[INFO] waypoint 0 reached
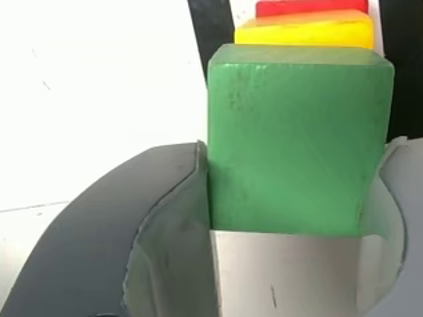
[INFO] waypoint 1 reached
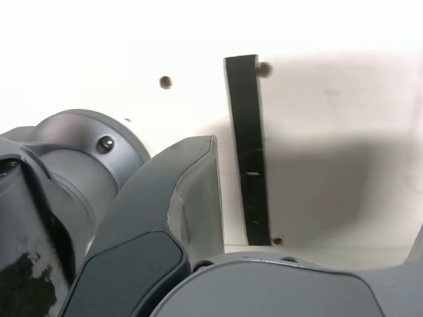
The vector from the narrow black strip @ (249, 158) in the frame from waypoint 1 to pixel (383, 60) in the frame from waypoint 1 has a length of 9.9 cm.
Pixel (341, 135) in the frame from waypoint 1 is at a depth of 18.5 cm.
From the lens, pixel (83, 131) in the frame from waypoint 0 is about 26.1 cm away.
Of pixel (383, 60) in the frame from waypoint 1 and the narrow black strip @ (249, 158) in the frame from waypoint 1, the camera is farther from the narrow black strip @ (249, 158) in the frame from waypoint 1.
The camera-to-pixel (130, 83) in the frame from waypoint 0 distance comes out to 25.0 cm.
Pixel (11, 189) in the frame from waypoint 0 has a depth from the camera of 27.8 cm.
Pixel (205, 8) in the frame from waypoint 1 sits 16.7 cm from the camera.
